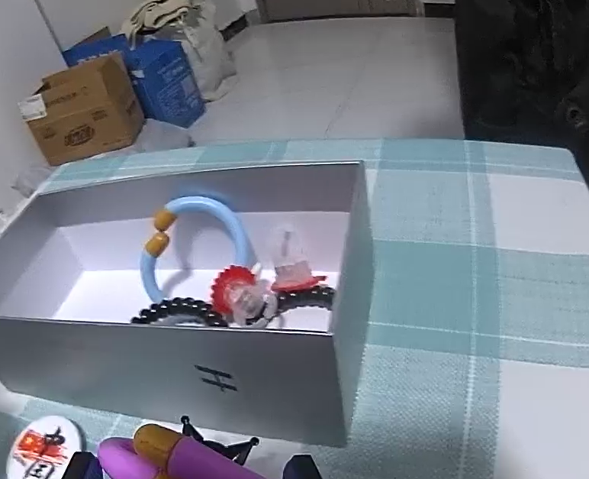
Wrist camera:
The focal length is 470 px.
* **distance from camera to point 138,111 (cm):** 122.1
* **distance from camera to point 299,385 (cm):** 14.2
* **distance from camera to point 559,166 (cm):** 28.5
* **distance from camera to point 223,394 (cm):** 15.4
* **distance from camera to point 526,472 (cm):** 14.1
